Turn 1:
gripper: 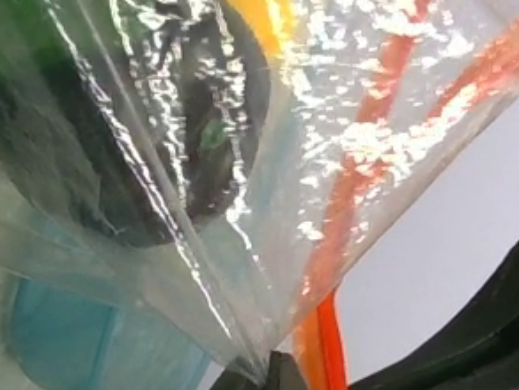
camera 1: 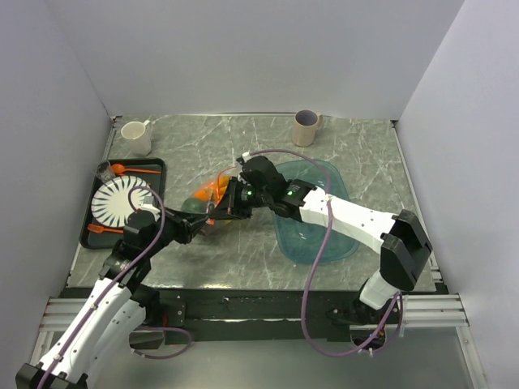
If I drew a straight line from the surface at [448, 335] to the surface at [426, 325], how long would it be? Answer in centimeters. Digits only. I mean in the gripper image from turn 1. 67.4
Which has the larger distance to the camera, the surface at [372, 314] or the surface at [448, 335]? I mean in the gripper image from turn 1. surface at [372, 314]
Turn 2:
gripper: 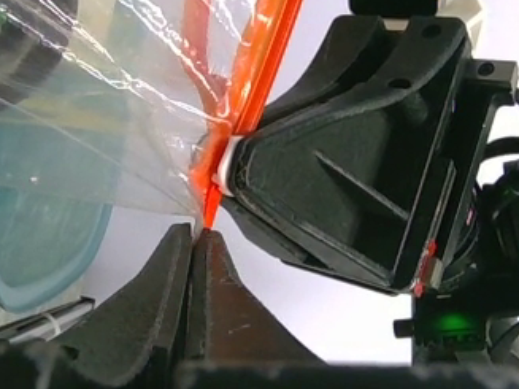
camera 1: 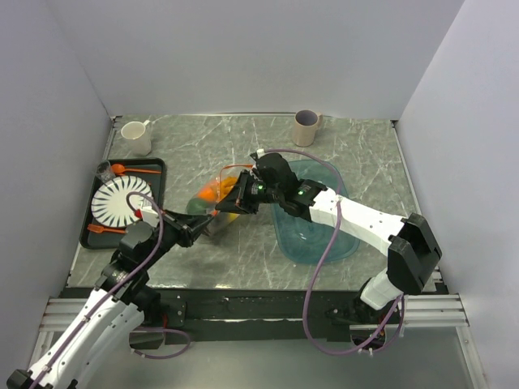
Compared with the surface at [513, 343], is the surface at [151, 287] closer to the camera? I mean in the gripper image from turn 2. yes
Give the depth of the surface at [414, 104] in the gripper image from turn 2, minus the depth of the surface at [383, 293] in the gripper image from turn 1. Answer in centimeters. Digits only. -64.1
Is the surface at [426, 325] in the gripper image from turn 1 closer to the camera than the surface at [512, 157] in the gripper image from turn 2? no
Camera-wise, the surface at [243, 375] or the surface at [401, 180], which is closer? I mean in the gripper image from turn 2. surface at [243, 375]
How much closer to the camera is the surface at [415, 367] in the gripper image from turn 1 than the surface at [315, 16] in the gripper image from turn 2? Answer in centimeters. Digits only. 69.7
